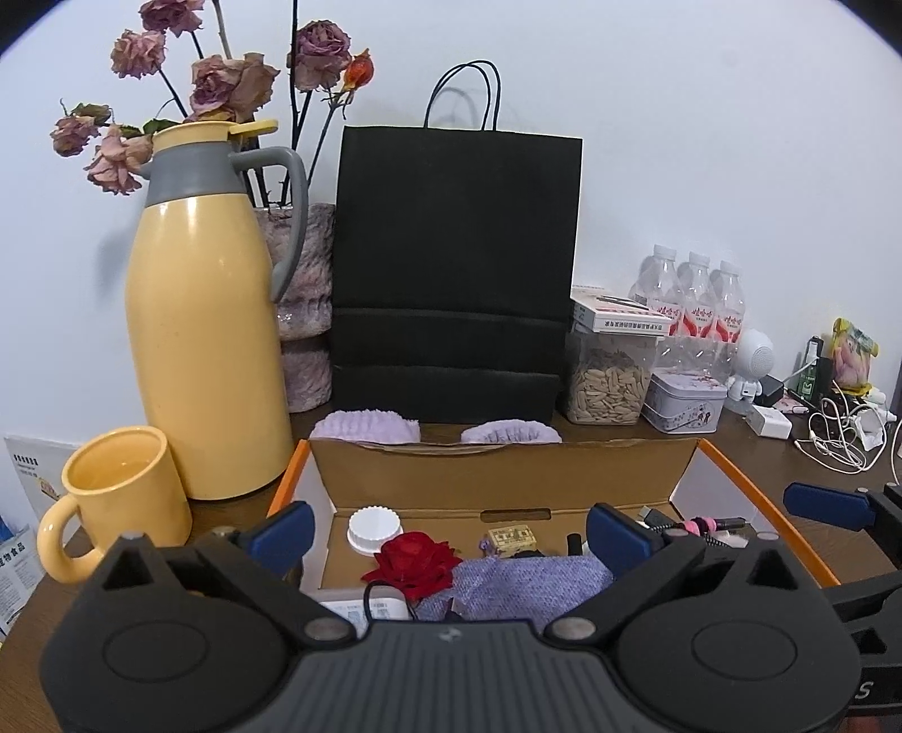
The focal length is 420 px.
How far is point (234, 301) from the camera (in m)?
0.28
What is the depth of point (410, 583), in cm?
22.8
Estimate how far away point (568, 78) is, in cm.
40.7
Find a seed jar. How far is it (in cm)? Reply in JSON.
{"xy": [609, 378], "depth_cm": 46.1}
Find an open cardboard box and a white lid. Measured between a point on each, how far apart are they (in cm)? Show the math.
Open cardboard box: at (496, 480), depth: about 31.6 cm
White lid: at (374, 528), depth: about 28.8 cm
Difference across the image: about 9.5 cm
Depth difference = 31.6 - 28.8 = 2.8 cm
Straight-line distance = sqrt(difference across the image^2 + depth difference^2) = sqrt(9.5^2 + 2.8^2) = 9.9 cm
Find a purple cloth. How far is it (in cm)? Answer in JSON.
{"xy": [530, 581], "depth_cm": 21.6}
